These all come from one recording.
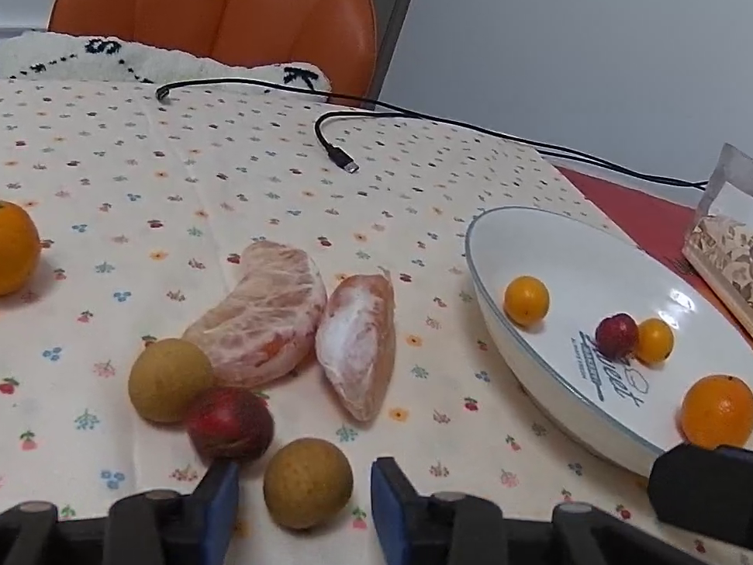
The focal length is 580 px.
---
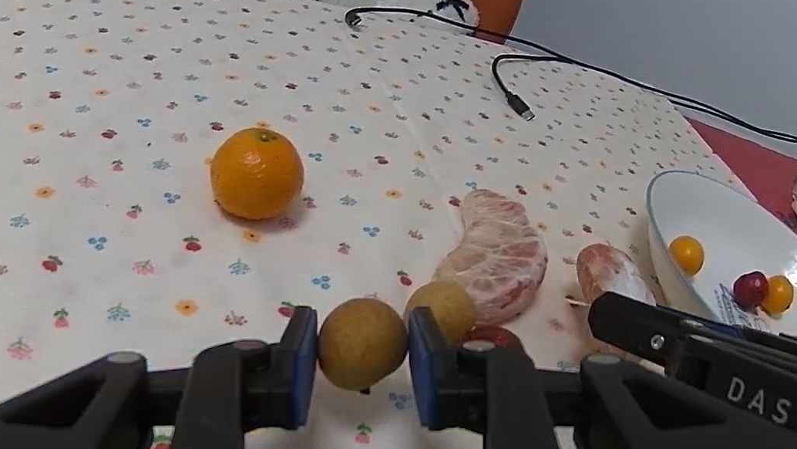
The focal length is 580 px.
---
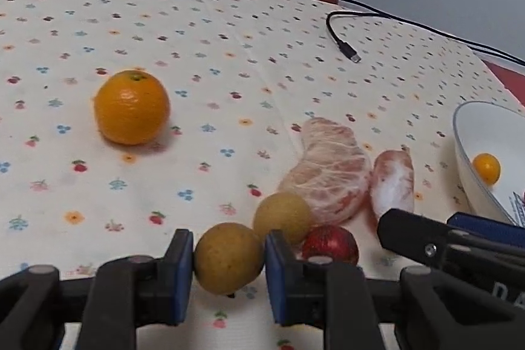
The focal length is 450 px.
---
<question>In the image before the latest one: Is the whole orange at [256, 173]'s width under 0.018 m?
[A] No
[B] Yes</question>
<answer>[A]</answer>
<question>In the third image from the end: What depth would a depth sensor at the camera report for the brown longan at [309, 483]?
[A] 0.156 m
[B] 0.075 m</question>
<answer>[A]</answer>
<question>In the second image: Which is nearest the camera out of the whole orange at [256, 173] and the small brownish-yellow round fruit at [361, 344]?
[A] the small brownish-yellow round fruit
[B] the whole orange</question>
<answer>[A]</answer>
